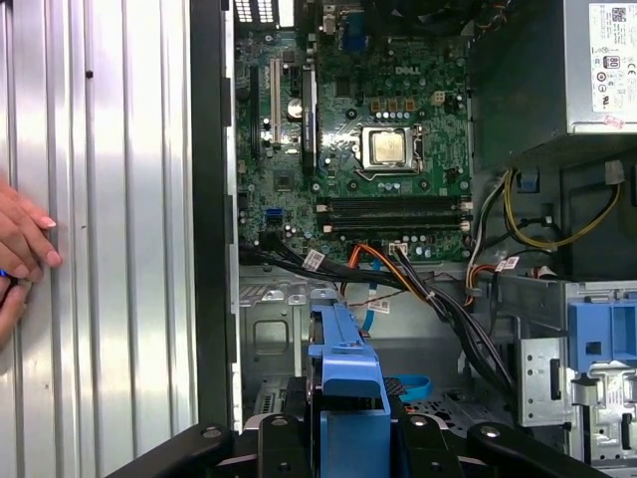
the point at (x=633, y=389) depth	275 mm
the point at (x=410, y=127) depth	414 mm
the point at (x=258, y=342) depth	420 mm
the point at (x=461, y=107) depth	420 mm
